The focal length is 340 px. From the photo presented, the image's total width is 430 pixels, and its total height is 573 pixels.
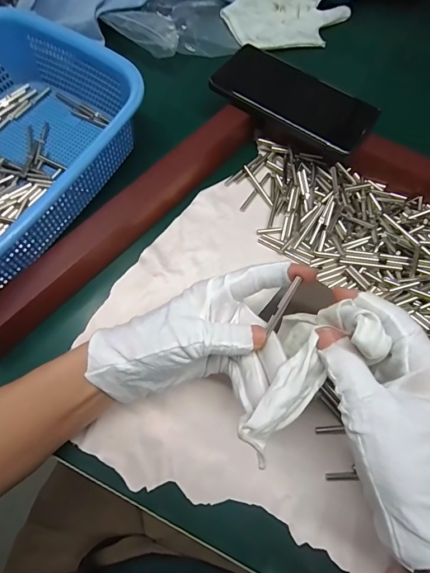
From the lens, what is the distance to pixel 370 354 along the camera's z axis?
187 millimetres

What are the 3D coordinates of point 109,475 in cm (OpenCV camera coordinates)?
(-7.9, 14.1, 26.1)

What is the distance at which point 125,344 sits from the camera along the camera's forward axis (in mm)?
224

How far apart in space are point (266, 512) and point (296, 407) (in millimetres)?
101

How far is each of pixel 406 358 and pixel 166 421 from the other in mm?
177

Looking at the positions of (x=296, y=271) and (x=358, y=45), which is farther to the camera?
(x=358, y=45)

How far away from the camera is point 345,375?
0.194 m

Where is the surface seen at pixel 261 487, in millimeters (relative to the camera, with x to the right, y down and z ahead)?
(35, 148, 257)

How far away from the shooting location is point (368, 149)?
34.9 centimetres

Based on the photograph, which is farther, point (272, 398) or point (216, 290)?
point (216, 290)

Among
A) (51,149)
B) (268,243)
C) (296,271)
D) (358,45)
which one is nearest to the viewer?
(296,271)

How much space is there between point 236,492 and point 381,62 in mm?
604

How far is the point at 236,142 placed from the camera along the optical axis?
35.3 centimetres

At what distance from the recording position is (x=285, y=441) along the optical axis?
0.269m

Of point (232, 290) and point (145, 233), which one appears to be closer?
point (232, 290)

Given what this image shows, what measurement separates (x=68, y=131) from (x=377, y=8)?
1.559ft

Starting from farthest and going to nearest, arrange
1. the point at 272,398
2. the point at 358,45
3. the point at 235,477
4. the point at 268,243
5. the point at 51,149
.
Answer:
the point at 358,45, the point at 51,149, the point at 268,243, the point at 235,477, the point at 272,398

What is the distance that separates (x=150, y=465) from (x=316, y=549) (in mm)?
130

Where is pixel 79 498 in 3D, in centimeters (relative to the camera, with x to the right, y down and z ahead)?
(-15.9, 24.7, 40.8)

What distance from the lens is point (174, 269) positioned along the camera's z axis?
0.317 m

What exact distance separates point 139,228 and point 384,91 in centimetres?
46.6

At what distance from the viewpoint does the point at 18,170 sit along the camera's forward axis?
0.335m

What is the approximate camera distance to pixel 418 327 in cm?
19.0
